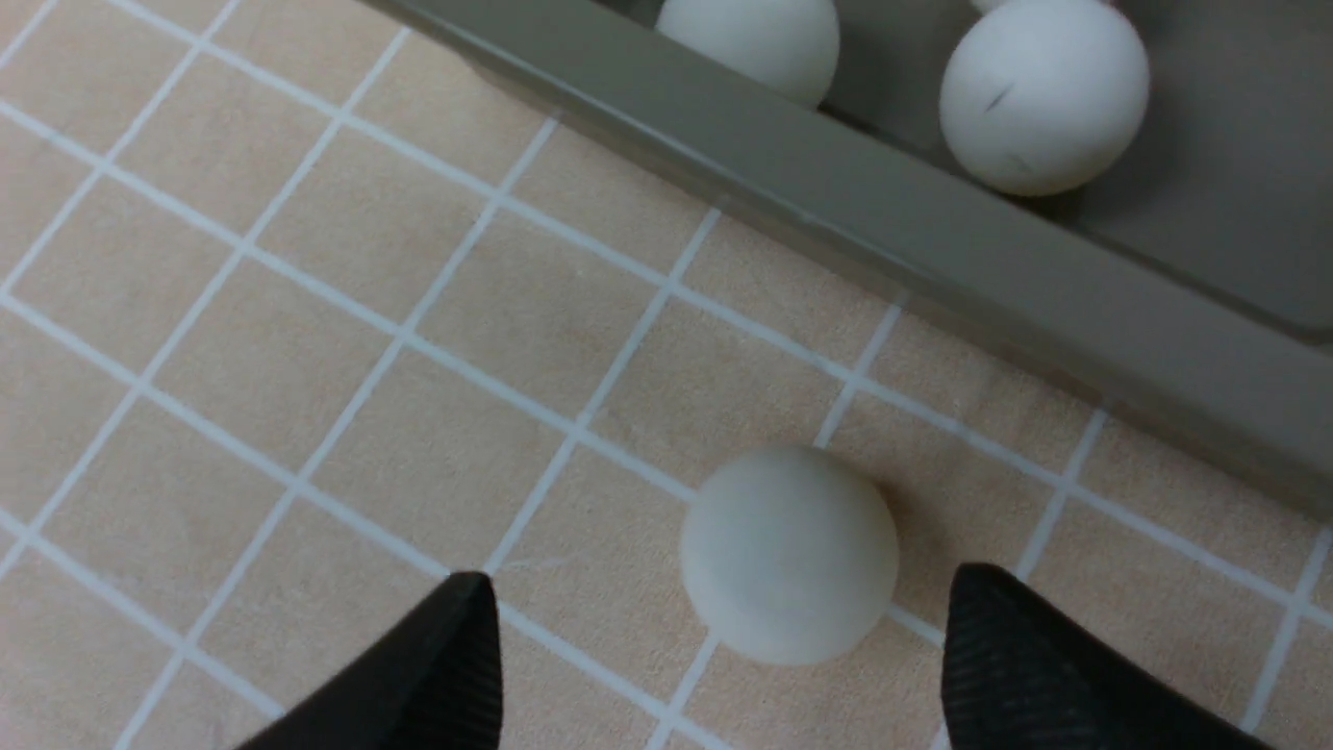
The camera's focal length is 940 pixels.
Compute the depth of the plain ball at (788, 540) in camera coordinates. Give it in inches. -> 6.3
how wide would u say the plain ball at (788, 540) is
Give it in inches. -> 1.5
